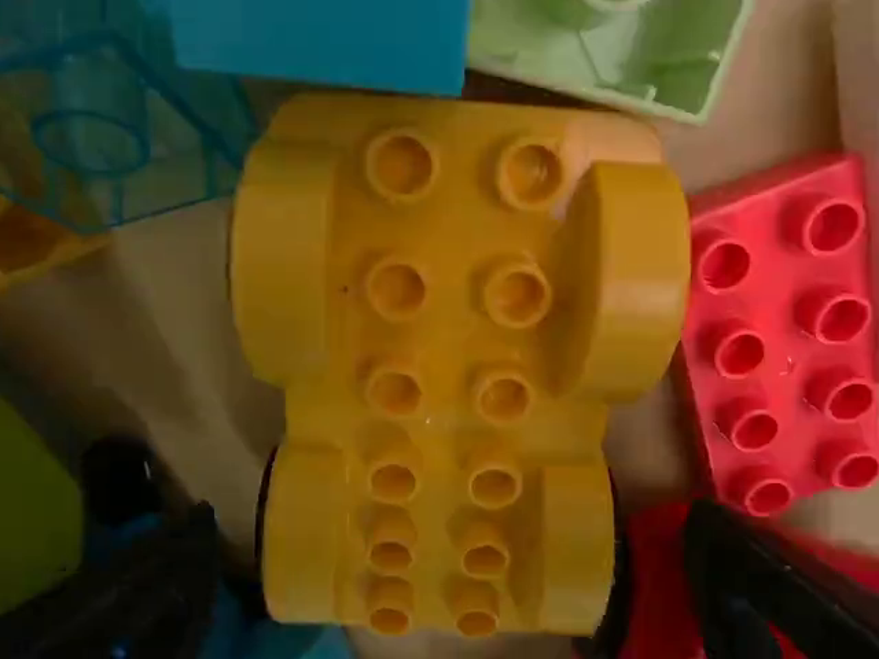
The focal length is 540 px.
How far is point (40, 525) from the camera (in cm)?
8.1
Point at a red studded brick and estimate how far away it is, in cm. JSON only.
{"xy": [789, 338], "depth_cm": 9.2}
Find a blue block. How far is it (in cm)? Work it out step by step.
Pixel: (323, 41)
Endpoints: (175, 48), (464, 48)
Apparent size = 464 - 175 = 289 px
Real size ≈ 3.2 cm
Distance from the camera = focal length · real size / apparent size = 540 · 3.2 / 289 = 6.0 cm
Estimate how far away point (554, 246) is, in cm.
7.4
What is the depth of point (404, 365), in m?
0.076
